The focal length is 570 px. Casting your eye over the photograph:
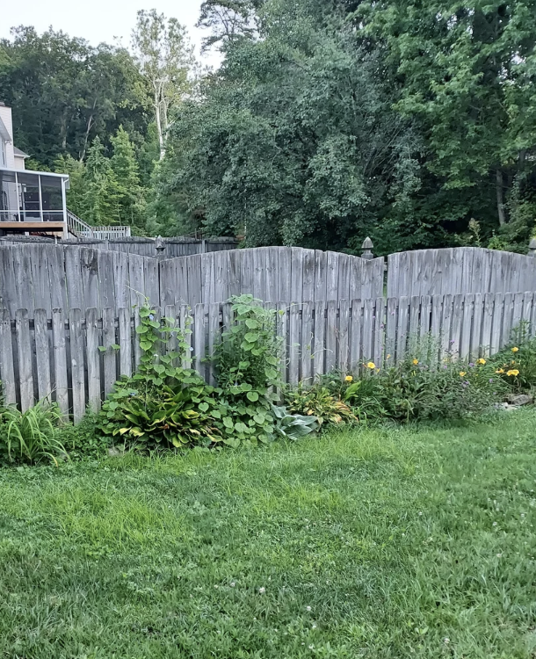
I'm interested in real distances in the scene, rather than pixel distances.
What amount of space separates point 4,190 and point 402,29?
54.4 ft

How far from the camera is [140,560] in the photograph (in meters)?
1.88

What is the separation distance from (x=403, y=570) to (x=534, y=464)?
932mm

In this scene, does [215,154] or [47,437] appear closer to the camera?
[47,437]

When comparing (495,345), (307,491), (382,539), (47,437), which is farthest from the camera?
(495,345)

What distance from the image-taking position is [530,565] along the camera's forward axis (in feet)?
5.93

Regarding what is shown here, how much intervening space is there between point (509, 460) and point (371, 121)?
10324 mm

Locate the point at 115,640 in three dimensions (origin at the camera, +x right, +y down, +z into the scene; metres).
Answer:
(-0.41, 0.83, 1.46)

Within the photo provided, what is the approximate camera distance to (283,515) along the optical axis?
87.7 inches

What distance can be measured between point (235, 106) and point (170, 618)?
12823 millimetres

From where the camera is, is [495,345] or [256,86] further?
[256,86]

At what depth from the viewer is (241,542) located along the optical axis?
2008 mm

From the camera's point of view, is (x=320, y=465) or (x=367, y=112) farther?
(x=367, y=112)

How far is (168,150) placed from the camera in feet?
53.1

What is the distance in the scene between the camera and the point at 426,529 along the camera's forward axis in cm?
209

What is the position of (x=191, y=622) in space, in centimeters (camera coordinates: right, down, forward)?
(-21, 82, 154)

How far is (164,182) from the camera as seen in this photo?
50.3ft

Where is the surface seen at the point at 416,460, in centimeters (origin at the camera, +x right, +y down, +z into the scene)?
(75, 66, 284)

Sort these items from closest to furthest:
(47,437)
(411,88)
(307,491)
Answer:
1. (307,491)
2. (47,437)
3. (411,88)

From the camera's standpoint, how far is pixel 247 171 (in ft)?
40.7

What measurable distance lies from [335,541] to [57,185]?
68.2ft

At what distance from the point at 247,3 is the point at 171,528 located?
41.6 feet

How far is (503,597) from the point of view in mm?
1653
